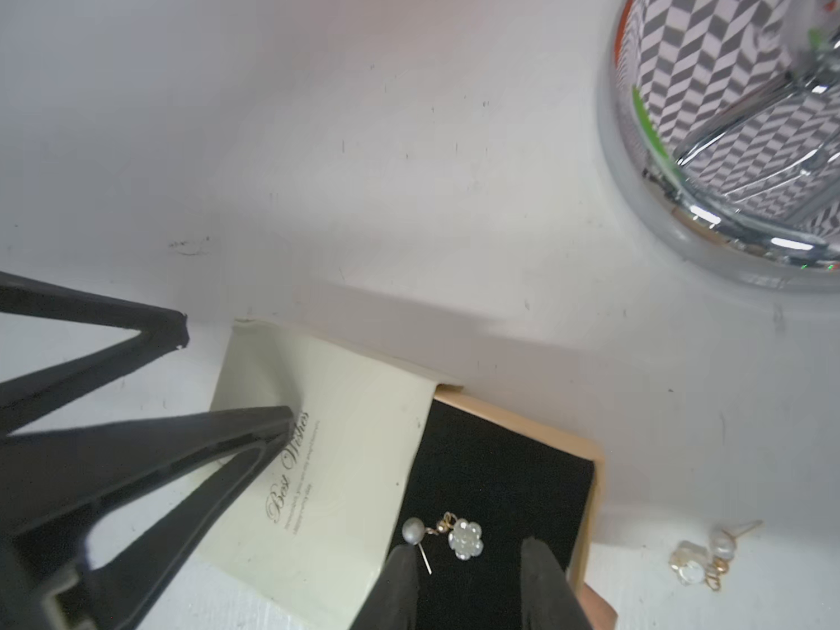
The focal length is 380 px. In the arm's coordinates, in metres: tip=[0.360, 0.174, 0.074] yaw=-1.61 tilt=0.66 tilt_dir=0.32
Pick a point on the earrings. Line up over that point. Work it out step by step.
Earrings: pixel (463, 539)
Spot straight below the gripper: (466, 523)
Error right in the image ≈ -0.001 m
Error up in the image ≈ -0.004 m
Image right, in the arm's axes = (cos(yaw), sin(yaw)) = (cos(-1.61), sin(-1.61)) = (-0.039, -0.999)
Image up, in the arm's axes = (-sin(yaw), cos(yaw)) = (0.999, -0.039)
Move = error right × image right + error up × image up = -0.001 × (-0.039, -0.999) + (-0.004) × (0.999, -0.039) = (-0.004, 0.001) m
Goal = tip + move = (0.360, 0.174) + (-0.004, 0.001) = (0.356, 0.175) m
Length of the move = √((-0.004)² + 0.001²) = 0.004 m
Lined up to begin with (within 0.02 m)? 0.004 < 0.02, so yes
